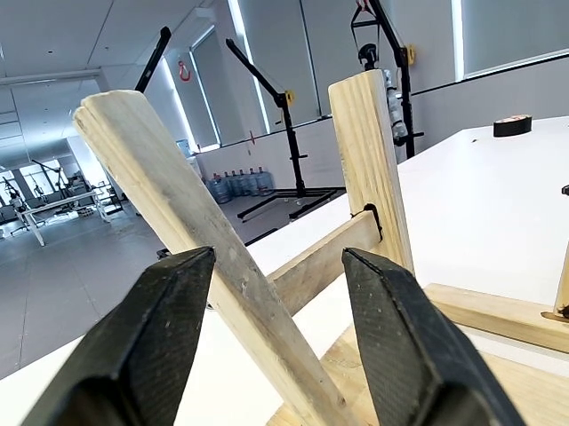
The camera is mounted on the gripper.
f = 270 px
* **the surface at 392,218 depth beyond the surface at 124,127 (centimetres):** 10.9
* **range to the surface at 361,194 (centimetres):** 20.8
* **the surface at 271,319 distance from viewpoint (centimetres):** 11.9
* **further back: the surface at 536,335 or the surface at 380,306:** surface at 536,335
